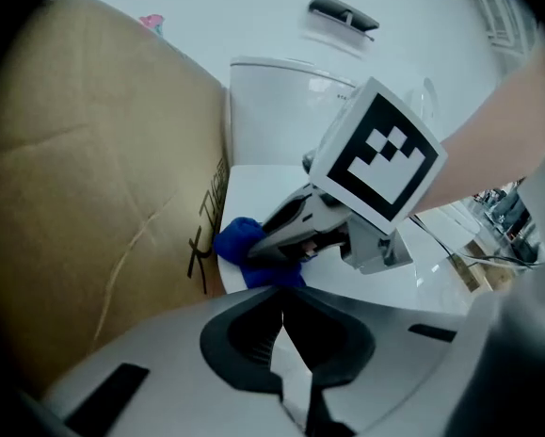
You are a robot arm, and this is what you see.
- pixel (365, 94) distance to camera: 2.3 inches
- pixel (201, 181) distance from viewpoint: 8.7 inches
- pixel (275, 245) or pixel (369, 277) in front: pixel (275, 245)
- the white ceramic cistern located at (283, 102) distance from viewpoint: 12.0 inches
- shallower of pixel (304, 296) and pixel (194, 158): pixel (304, 296)
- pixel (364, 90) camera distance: 2.2 inches
